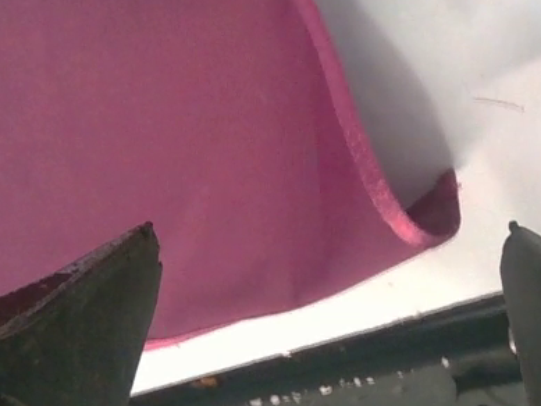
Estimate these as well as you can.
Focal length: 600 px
[INFO] farther object (the spot at pixel <123, 7> | the spot at pixel <359, 370>): The spot at pixel <359, 370>.
[INFO] depth gap the spot at pixel <259, 337> vs the spot at pixel <27, 351>: 199 mm.
[INFO] measured depth of the spot at pixel <365, 89>: 181 mm.
[INFO] depth at the spot at pixel <498, 221>: 204 mm.
[INFO] distance between the spot at pixel <359, 370> and the spot at pixel <429, 353>: 38 mm.
[INFO] the spot at pixel <429, 353> distance from lens: 264 mm.
